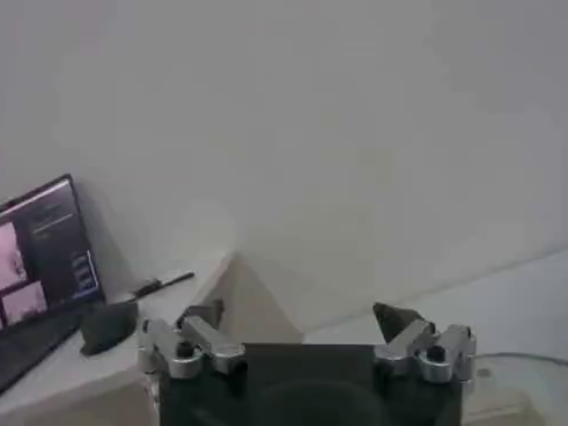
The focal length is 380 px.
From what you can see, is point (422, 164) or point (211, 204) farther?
point (211, 204)

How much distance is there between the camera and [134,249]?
733 millimetres

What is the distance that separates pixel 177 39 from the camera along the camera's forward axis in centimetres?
62.1

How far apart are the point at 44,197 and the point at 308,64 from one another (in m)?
0.54

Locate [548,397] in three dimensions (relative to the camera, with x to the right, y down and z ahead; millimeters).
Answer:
(271, 189, 389)

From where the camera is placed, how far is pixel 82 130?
68.6cm

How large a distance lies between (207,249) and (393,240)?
33.7 cm

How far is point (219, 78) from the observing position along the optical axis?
62.7 cm

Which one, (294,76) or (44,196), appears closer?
(294,76)

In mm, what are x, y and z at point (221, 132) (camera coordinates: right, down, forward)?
(-107, -137, 651)

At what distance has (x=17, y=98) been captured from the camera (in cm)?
68.7

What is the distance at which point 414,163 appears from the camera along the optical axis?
0.62 m

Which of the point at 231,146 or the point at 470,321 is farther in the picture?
the point at 231,146

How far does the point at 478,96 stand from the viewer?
0.58 metres

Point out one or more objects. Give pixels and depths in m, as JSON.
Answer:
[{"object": "laptop", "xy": [12, 261], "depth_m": 0.726}]

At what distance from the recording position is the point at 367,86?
1.960 ft

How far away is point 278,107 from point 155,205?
0.949 feet

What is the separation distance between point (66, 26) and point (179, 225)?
15.32 inches
